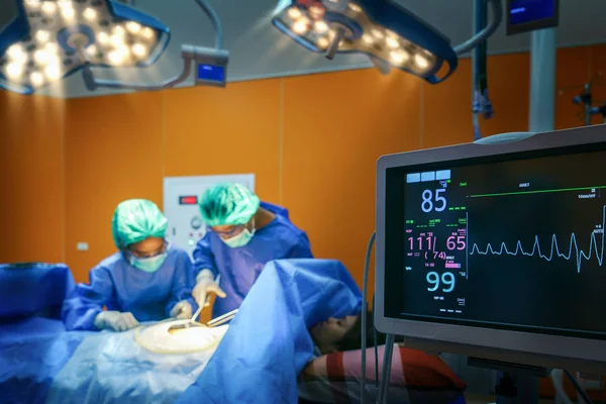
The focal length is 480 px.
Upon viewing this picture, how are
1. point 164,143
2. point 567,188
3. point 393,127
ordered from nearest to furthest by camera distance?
1. point 567,188
2. point 393,127
3. point 164,143

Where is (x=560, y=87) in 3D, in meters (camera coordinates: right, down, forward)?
(1.65, -0.74, 3.09)

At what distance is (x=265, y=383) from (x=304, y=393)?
1.08 ft

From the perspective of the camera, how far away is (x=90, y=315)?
2.00 metres

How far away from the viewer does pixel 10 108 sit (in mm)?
3982

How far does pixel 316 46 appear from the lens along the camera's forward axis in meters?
1.66

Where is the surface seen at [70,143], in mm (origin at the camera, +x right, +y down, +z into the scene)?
(-2054, -512, 4246)

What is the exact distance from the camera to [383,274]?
0.94 metres

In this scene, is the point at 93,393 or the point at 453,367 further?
the point at 453,367

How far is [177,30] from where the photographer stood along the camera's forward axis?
310 cm

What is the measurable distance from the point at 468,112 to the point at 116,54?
2351 millimetres

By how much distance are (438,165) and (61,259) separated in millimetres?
4167

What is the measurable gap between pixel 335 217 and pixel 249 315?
2177 millimetres

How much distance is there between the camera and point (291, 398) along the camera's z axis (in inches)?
50.8

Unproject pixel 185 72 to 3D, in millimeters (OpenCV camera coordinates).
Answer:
(-444, -490, 1815)

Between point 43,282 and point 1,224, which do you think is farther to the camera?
point 1,224

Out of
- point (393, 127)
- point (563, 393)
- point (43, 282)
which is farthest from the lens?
point (393, 127)

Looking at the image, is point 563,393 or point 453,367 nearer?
point 563,393

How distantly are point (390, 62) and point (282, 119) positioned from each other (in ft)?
6.84

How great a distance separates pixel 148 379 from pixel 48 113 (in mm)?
3450

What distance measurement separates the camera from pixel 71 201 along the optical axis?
13.9ft

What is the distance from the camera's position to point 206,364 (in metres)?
1.46

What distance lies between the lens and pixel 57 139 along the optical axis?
4238mm
